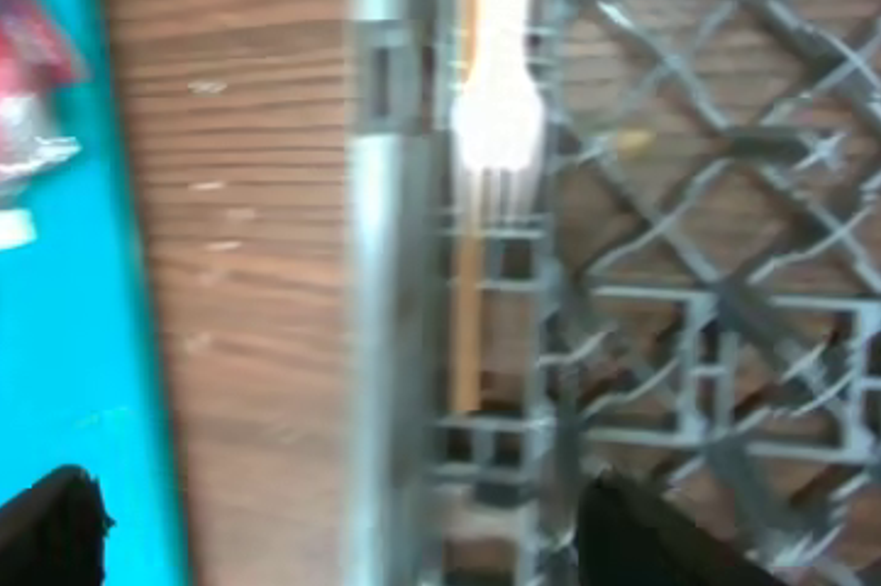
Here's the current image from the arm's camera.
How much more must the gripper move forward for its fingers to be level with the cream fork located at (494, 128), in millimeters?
~175 mm

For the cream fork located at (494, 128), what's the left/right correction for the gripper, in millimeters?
50 mm right

